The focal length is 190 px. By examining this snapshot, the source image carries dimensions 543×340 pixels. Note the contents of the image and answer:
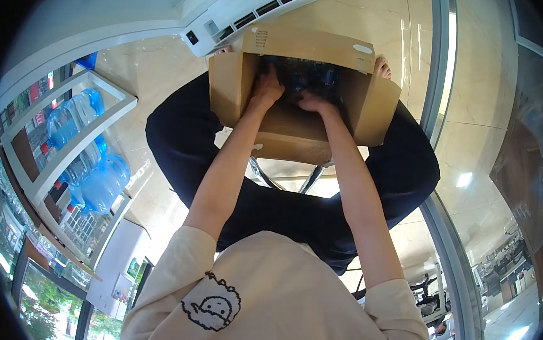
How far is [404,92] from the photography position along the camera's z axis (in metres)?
0.61

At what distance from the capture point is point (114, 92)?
2.221ft

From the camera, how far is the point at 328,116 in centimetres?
39.5

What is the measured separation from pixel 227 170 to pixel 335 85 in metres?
0.46

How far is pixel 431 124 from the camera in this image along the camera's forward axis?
0.993ft

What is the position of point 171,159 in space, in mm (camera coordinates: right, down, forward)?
(-174, -20, 305)

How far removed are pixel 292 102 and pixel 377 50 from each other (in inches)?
15.61

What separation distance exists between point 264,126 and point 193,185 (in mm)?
204

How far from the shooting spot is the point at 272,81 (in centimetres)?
44.5

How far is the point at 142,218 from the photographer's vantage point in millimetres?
1390

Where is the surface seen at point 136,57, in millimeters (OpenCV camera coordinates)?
(-617, -512, 606)

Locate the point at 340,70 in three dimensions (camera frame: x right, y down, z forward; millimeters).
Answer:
(213, -312, 520)

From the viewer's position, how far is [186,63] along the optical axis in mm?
640

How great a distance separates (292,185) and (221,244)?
1.937 feet

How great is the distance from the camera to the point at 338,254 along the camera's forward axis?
1.343 feet

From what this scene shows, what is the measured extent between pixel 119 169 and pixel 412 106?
5.375 ft

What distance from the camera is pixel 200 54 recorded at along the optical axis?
1.090 ft
